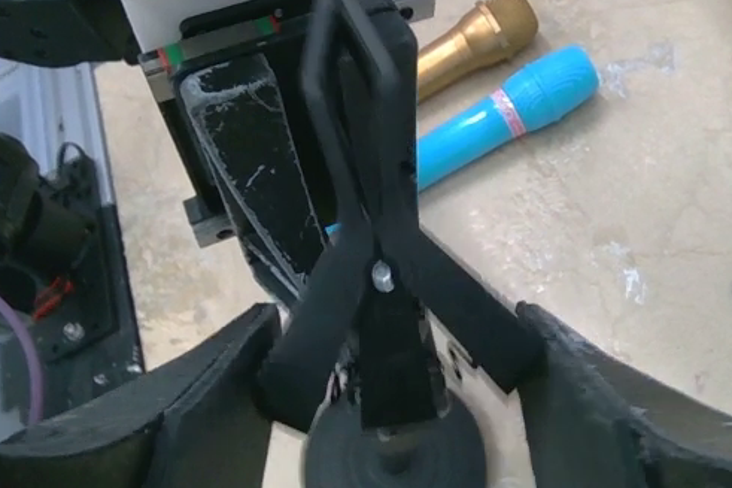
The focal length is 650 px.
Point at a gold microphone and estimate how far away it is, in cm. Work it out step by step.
Pixel: (494, 32)
Opposite edges: (459, 21), (482, 67)
Apparent size = sqrt((482 - 459)^2 + (67 - 21)^2) = 51 px
Actual size: about 3.9 cm
Distance = focal length * actual size / apparent size = 650 * 3.9 / 51 = 49.7 cm
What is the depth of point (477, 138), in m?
0.46
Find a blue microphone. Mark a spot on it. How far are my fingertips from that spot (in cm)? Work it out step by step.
Where the fingertips would meet: at (398, 319), depth: about 14.8 cm
Blue microphone: at (550, 87), depth: about 44.1 cm
Forward = object depth - fingertip depth = 44.1 - 14.8 = 29.3 cm
Right of the fingertips: about 10.0 cm
Down from the fingertips: about -10.6 cm
Distance = sqrt(forward^2 + right^2 + down^2) = sqrt(29.3^2 + 10.0^2 + (-10.6)^2) = 32.7 cm
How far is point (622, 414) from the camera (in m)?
0.08
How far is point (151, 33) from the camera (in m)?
0.16
